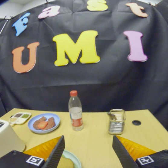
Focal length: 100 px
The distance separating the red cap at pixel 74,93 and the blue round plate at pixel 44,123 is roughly 289 millimetres.
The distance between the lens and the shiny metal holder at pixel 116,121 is 417 millimetres.
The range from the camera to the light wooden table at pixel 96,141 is 353 millimetres.
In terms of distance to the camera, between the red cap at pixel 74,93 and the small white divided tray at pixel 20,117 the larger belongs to the small white divided tray.
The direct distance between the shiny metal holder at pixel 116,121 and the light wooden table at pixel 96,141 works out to 149 millimetres.
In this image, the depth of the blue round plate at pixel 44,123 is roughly 485 millimetres.
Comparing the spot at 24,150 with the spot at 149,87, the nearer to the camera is the spot at 24,150.
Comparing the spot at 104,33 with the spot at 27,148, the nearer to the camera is the spot at 27,148.
